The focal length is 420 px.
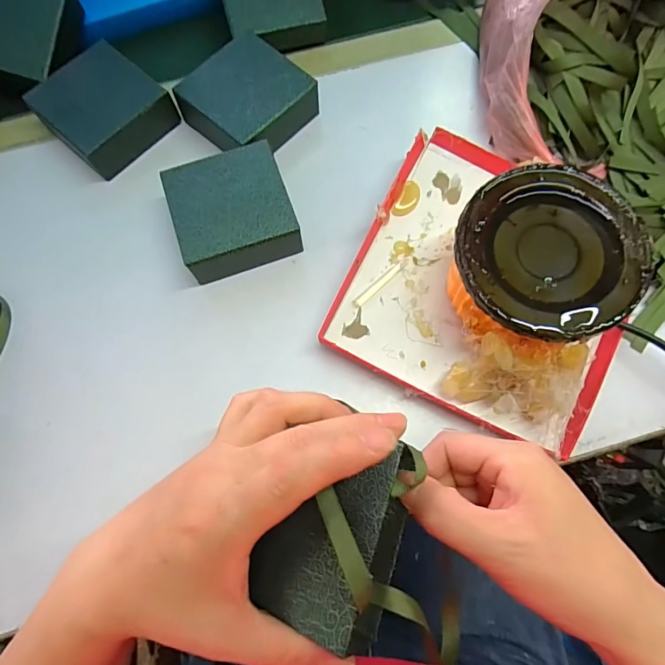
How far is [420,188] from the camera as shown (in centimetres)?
35.2

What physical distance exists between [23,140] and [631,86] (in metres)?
0.556

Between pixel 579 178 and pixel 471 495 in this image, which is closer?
pixel 471 495

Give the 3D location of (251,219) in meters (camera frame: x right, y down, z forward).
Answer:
(-0.063, -0.088, 0.328)

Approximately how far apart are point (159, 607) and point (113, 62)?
43.3 centimetres

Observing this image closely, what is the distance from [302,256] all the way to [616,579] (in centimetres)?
28.5

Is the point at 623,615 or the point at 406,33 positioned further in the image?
the point at 406,33

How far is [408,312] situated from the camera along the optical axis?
33.4 cm

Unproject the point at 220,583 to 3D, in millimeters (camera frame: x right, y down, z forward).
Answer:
(-47, 106, 179)

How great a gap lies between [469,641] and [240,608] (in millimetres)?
285

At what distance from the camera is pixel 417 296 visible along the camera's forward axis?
336 mm

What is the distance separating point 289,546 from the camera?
208 millimetres

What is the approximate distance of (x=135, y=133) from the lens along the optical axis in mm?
375

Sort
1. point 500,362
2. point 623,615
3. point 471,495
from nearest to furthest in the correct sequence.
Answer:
1. point 623,615
2. point 471,495
3. point 500,362

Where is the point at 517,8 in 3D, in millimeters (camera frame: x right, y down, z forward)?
(153, -268, 351)

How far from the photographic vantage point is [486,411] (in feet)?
1.030

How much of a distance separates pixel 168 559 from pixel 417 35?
1.622 feet

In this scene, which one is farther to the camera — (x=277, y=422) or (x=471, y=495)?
(x=471, y=495)

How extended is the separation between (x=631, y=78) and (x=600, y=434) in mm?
307

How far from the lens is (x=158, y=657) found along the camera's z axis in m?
0.500

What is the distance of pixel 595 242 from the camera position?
0.886 feet

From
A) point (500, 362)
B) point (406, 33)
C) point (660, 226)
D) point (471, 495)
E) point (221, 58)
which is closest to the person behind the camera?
point (471, 495)

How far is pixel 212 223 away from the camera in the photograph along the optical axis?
0.328 m
